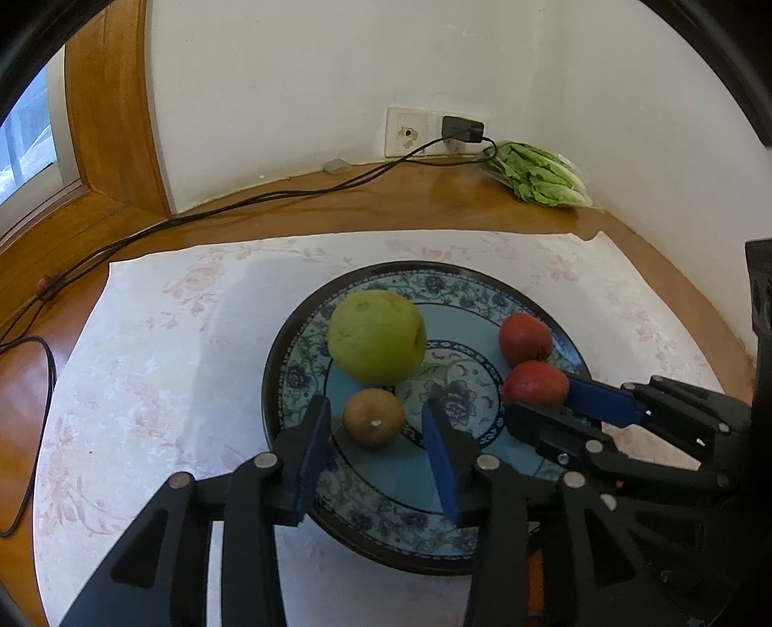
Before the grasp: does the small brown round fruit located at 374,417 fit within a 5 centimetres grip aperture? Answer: yes
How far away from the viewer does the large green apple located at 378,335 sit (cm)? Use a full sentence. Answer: From the viewpoint of this photo, the large green apple located at 378,335 is 12 centimetres away.
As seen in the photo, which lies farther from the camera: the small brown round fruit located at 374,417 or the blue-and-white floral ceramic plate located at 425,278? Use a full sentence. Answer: In terms of distance to the camera, between the small brown round fruit located at 374,417 and the blue-and-white floral ceramic plate located at 425,278 the larger belongs to the blue-and-white floral ceramic plate.
